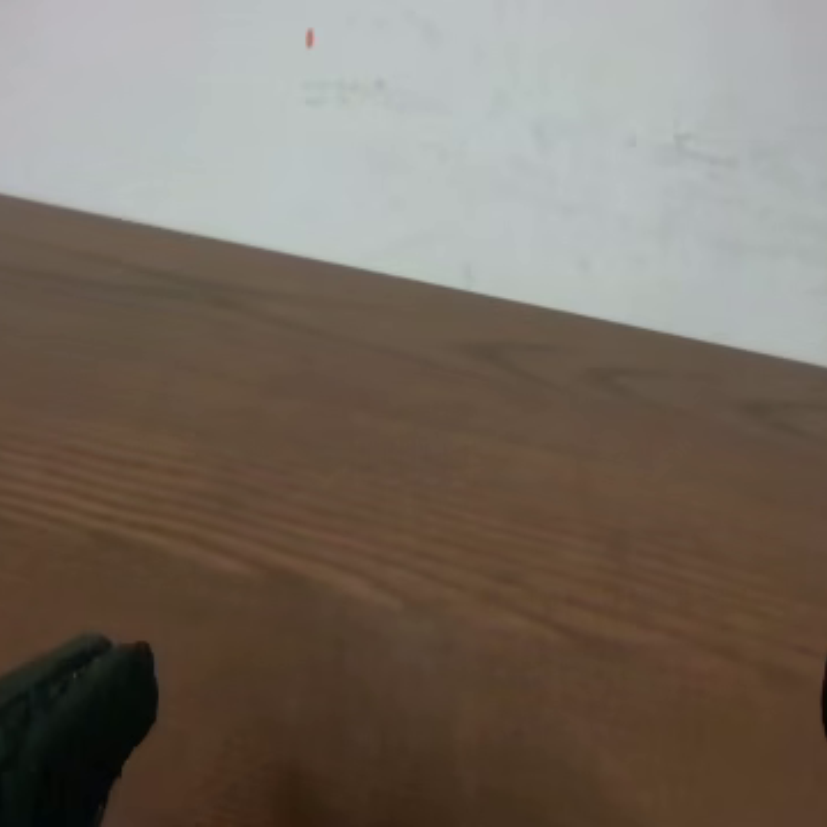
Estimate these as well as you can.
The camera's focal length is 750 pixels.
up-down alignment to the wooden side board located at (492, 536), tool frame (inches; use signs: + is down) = 6
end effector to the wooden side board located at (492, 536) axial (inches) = 10
